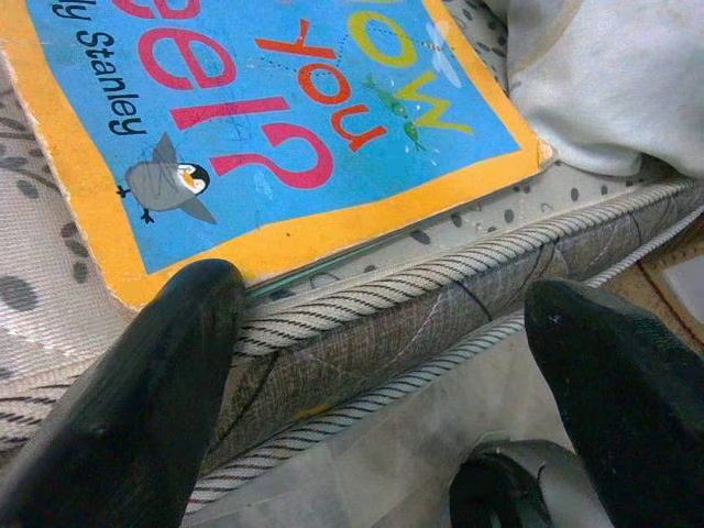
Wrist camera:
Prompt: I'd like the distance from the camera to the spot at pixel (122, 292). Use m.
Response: 0.098

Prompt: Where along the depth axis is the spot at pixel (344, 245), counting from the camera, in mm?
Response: 128

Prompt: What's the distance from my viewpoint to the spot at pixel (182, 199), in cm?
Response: 11.1

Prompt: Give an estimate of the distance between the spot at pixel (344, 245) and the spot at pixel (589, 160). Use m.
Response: 0.151

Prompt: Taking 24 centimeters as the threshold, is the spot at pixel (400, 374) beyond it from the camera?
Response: no

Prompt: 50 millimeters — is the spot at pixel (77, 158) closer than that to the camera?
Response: no

